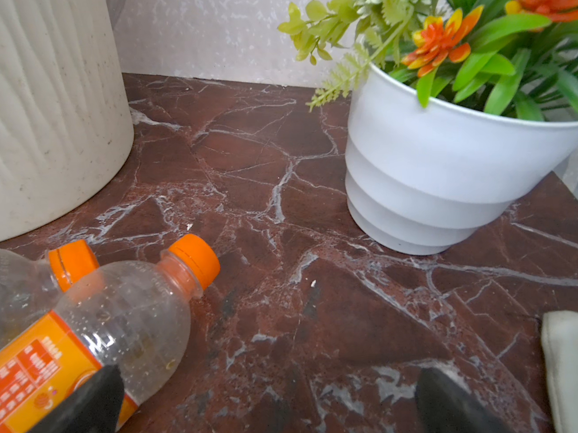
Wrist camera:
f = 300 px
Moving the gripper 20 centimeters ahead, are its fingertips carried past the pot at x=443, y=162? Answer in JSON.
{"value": true}
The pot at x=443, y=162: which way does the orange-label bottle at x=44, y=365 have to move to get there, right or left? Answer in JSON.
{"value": "right"}
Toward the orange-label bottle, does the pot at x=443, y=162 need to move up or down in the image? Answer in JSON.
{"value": "down"}
